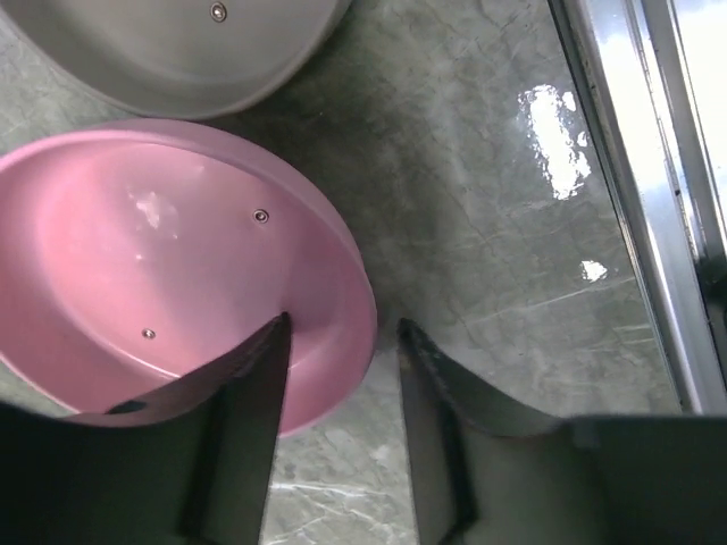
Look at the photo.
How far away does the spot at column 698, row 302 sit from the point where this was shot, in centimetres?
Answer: 13.3 cm
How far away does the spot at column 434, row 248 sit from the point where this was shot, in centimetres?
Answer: 14.1 cm
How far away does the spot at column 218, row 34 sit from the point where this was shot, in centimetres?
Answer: 12.1 cm
